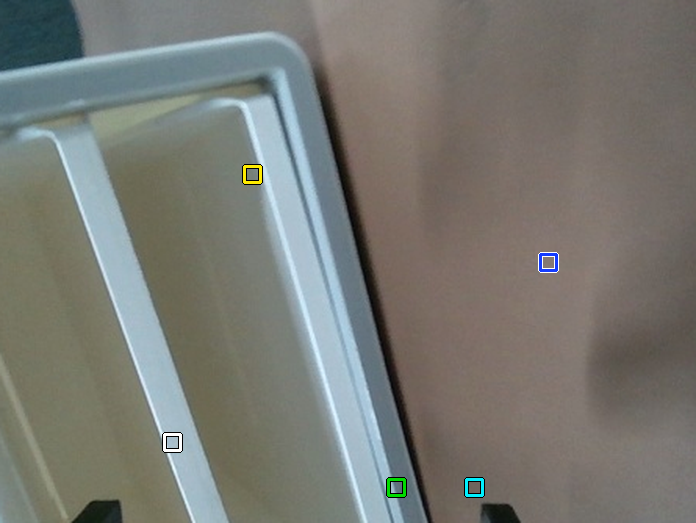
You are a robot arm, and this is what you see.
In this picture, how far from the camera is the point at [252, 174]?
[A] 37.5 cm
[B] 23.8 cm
B
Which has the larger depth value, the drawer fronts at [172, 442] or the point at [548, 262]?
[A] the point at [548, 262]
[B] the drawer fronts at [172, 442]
B
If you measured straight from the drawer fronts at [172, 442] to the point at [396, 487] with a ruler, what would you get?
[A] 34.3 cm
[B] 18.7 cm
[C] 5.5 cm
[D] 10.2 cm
D
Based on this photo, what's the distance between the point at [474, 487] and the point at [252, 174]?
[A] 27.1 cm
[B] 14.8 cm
B
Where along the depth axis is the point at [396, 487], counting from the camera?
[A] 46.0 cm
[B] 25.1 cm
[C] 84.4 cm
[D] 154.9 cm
B
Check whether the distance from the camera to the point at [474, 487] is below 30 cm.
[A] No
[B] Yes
B
